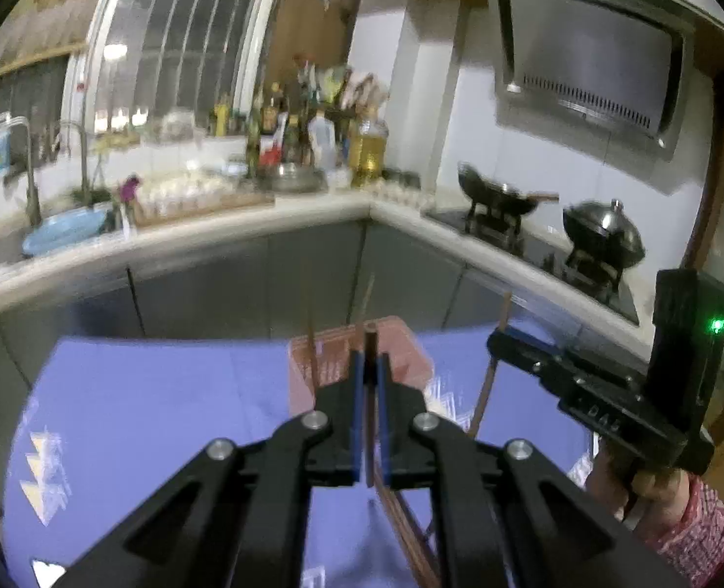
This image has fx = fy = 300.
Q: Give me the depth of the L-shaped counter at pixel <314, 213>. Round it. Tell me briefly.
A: 83 cm, roughly.
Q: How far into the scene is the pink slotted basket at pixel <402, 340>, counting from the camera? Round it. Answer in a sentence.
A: I'd say 41 cm.
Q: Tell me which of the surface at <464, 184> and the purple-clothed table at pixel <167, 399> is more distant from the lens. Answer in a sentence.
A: The surface at <464, 184> is deeper.
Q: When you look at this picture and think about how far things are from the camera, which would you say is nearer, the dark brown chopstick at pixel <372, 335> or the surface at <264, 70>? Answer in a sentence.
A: The dark brown chopstick at pixel <372, 335> is closest.
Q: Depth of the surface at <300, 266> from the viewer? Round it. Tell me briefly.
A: About 89 cm.
